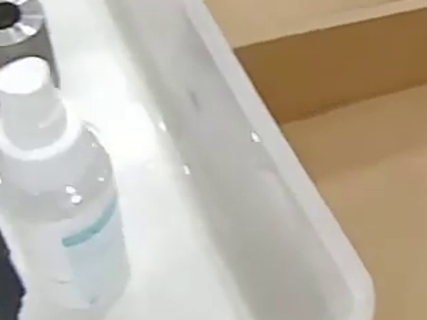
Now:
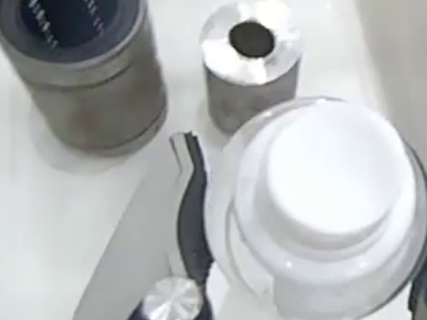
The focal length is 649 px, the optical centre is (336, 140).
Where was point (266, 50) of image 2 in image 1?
[15, 20]
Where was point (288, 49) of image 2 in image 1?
[33, 16]
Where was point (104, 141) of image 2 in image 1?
out of view
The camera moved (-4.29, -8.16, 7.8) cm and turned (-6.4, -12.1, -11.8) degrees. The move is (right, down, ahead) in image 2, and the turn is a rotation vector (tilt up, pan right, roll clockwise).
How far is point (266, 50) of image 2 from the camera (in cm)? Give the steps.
Match in image 1: (15, 20)
Lens distortion: small
With the camera's turn undone = (15, 20) rotated by (6.4, 12.1, 11.8) degrees = (200, -92)
Shift in y = -92 - 50 = -142 px
Pixels from centre = -92 - 140 = -232 px
Depth = (focal length · move down - pixels from centre · move ahead) / shift = (649 · (-8.16) - (-232) · 7.8) / (-142) = (-5295.84 - (-1809.6)) / (-142) = -3486.24 / (-142) = 24.6 cm
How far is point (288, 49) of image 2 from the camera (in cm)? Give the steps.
Match in image 1: (33, 16)
Lens distortion: small
With the camera's turn undone = (33, 16) rotated by (6.4, 12.1, 11.8) degrees = (217, -94)
Shift in y = -94 - 49 = -143 px
Pixels from centre = -94 - 140 = -234 px
Depth = (focal length · move down - pixels from centre · move ahead) / shift = (649 · (-8.16) - (-234) · 7.8) / (-143) = (-5295.84 - (-1825.2)) / (-143) = -3470.64 / (-143) = 24.3 cm
